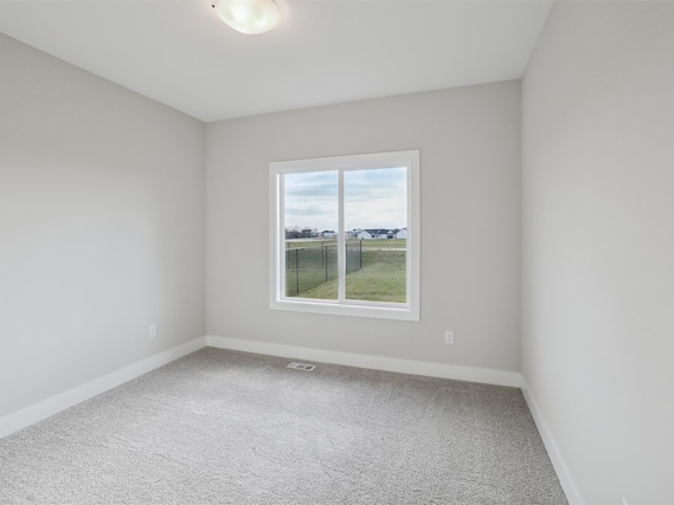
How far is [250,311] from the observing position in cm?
387

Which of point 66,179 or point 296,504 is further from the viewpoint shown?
point 66,179

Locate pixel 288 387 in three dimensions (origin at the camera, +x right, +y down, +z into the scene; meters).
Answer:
(-0.44, 1.21, 3.01)

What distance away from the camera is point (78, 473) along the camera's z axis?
6.24ft

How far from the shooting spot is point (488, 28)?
2167mm

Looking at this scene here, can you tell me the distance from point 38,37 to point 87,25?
1.42 feet

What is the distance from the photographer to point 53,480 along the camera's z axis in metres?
1.85

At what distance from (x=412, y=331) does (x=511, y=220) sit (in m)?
1.36

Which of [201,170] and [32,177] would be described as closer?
[32,177]

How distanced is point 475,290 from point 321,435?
1811 mm

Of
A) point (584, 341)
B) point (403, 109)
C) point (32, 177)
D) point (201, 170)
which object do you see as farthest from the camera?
point (201, 170)

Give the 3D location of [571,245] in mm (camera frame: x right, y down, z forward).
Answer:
(1187, -36, 1687)

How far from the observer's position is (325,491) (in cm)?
177

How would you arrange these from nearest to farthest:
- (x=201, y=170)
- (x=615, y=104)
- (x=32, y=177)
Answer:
(x=615, y=104) → (x=32, y=177) → (x=201, y=170)

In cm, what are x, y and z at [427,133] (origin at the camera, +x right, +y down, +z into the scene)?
(84, -112, 314)

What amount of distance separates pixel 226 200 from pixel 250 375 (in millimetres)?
1982

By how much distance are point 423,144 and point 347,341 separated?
2098mm

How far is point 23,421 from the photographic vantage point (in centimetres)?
235

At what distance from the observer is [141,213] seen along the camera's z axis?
325 centimetres

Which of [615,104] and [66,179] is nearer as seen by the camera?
[615,104]

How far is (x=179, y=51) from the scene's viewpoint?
8.02 feet

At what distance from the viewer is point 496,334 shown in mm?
3001

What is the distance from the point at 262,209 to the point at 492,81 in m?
2.56
